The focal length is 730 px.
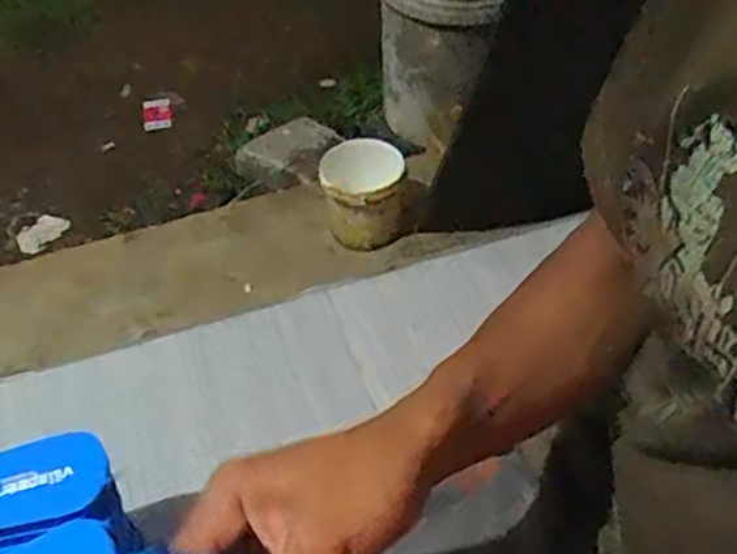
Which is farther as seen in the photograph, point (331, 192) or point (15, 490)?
point (331, 192)

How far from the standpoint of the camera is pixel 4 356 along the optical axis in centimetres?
104.8

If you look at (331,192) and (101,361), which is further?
(331,192)

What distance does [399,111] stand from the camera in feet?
4.80

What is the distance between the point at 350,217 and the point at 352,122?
56.8 cm

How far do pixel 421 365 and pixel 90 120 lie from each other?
111.8cm

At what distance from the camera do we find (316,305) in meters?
0.89

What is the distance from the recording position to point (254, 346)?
0.87 m

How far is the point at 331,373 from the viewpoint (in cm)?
88.6

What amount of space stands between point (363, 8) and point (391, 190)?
1.02 meters

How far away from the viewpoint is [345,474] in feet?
0.92

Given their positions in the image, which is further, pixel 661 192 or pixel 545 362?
pixel 545 362

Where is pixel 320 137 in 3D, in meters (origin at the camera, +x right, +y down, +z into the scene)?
(-0.097, -0.284, 1.493)

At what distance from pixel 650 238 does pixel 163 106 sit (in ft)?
4.83

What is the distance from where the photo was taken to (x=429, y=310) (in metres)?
0.92

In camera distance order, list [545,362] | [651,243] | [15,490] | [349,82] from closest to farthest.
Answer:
1. [651,243]
2. [545,362]
3. [15,490]
4. [349,82]

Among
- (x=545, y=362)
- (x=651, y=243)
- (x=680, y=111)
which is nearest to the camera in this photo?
(x=680, y=111)

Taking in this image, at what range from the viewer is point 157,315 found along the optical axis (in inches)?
40.91

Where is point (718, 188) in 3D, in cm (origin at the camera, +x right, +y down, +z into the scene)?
(12.3, -3.1, 25.7)

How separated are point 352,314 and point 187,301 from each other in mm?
288

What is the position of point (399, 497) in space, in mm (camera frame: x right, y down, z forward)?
(12, 83, 276)

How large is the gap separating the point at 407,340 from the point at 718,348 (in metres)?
0.64

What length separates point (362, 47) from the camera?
75.90 inches
